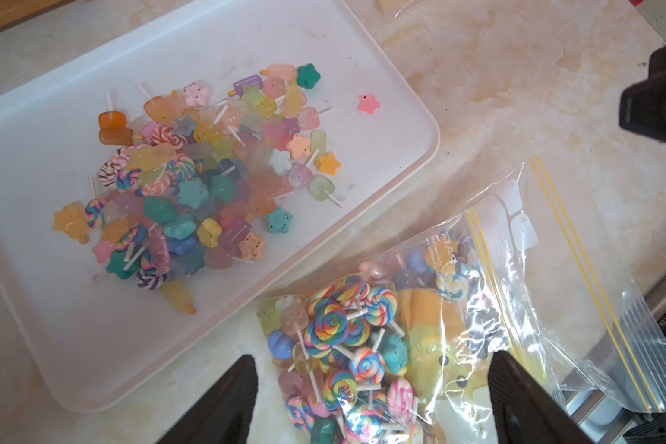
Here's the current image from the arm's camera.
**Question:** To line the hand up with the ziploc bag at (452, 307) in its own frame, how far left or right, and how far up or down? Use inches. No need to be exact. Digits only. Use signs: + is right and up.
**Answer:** 2, -3

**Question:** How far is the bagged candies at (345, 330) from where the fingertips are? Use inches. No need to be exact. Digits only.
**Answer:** 5

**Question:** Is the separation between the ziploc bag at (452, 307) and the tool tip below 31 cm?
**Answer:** yes

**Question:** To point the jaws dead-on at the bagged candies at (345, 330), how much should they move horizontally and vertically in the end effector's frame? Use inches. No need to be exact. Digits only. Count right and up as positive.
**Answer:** -1, -3

